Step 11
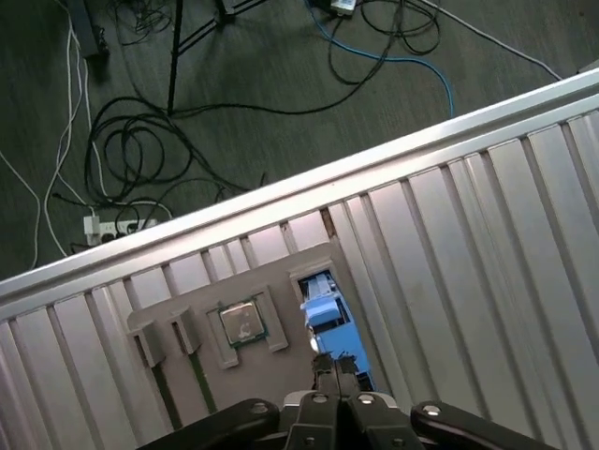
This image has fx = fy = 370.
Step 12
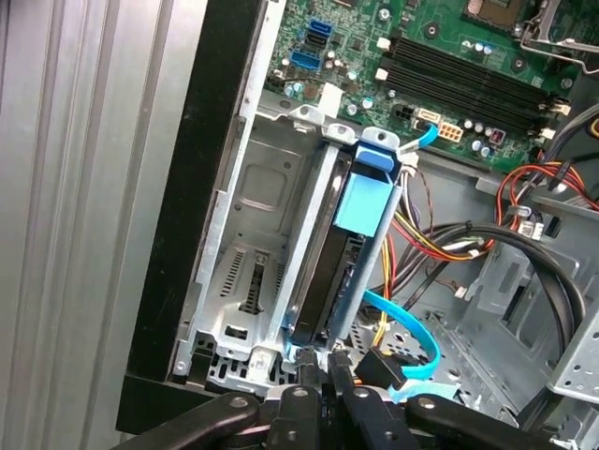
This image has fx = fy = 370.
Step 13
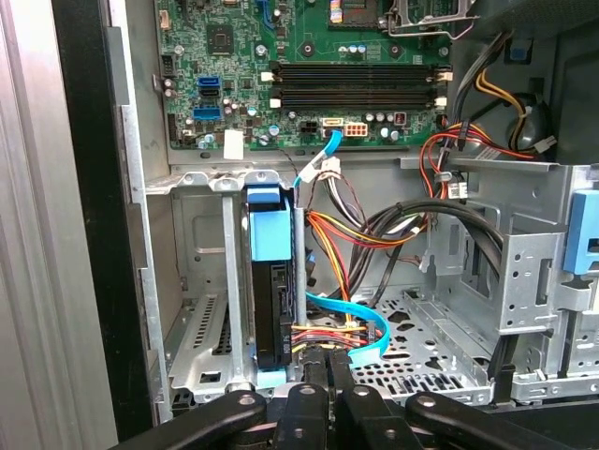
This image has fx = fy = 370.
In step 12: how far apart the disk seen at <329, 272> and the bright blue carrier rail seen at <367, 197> They're about 4.2 centimetres apart.
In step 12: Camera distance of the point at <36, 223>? It's roughly 33.3 centimetres from the lens.
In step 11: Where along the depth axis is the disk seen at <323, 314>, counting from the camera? It's about 18.4 centimetres away.
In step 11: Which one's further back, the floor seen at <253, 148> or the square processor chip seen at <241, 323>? Looks like the floor.
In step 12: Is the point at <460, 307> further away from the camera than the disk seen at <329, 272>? Yes.
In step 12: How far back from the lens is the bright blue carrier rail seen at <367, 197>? Its depth is about 17.3 centimetres.
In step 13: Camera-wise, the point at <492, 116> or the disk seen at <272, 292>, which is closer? I'd say the disk seen at <272, 292>.
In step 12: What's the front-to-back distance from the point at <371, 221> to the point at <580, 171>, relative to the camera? 14.9 centimetres.
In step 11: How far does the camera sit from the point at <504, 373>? 34.5 centimetres.
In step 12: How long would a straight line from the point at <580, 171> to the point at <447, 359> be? ~20.7 centimetres
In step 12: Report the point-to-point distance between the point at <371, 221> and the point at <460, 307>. Best guess: 23.2 centimetres.
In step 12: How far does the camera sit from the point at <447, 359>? The camera is 28.9 centimetres from the point at <447, 359>.
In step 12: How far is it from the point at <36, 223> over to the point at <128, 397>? Around 23.7 centimetres, point to point.
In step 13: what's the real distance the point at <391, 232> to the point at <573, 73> Around 21.4 centimetres, point to point.
